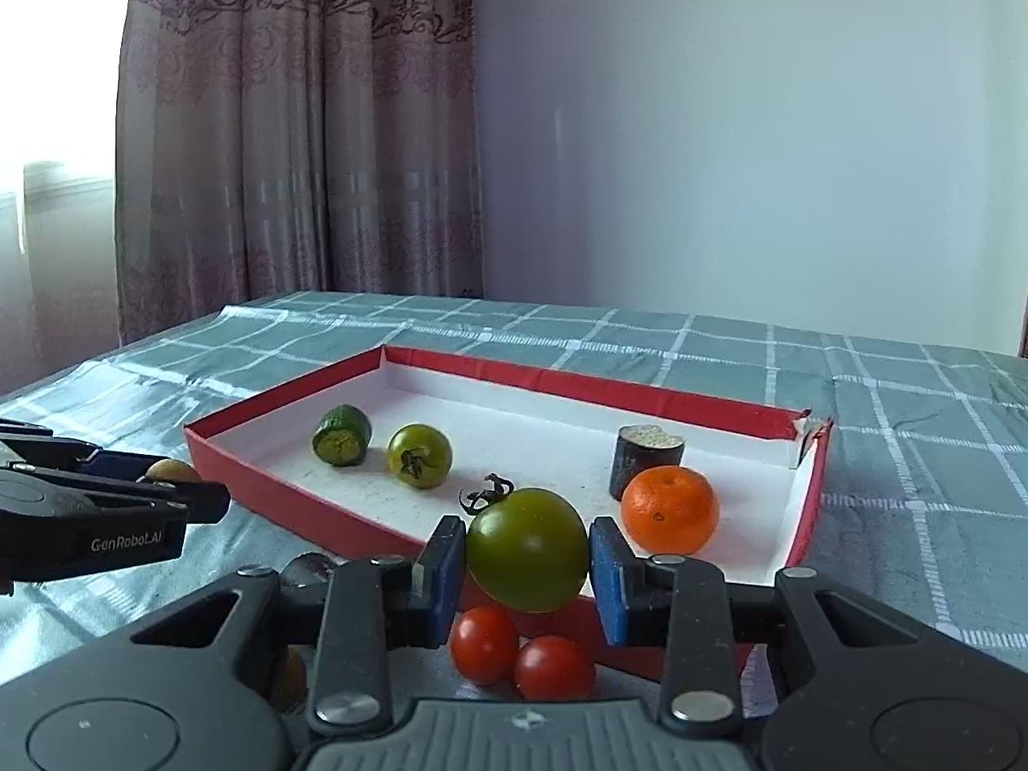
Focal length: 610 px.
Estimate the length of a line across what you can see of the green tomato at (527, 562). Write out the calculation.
Actual size: about 3.0 cm
Edges: (527, 488), (527, 611)
Size in the image = 611 - 488 = 123 px
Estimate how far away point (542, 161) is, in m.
1.324
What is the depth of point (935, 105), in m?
0.787
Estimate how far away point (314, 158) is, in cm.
108.4
